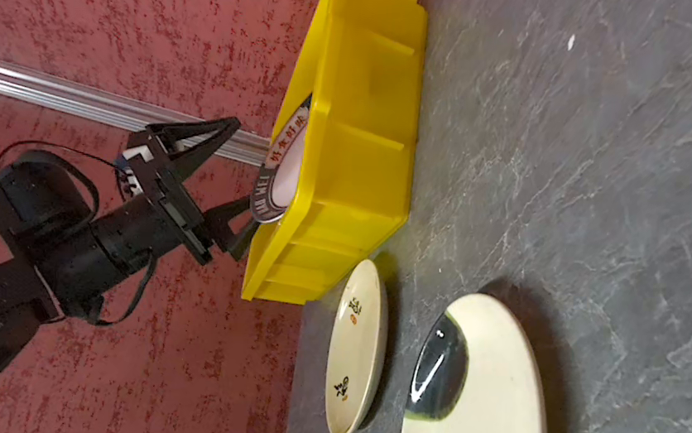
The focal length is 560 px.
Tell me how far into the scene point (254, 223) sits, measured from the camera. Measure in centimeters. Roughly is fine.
Roughly 61 cm.
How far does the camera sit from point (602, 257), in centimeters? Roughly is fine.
Point (602, 257) sits about 23 cm away.
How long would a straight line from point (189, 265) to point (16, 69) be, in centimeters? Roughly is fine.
Around 35 cm.
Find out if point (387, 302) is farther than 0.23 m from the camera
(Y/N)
Y
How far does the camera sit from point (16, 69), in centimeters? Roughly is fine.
93 cm.
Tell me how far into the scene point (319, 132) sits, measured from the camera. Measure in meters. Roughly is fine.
0.47 m from the camera.
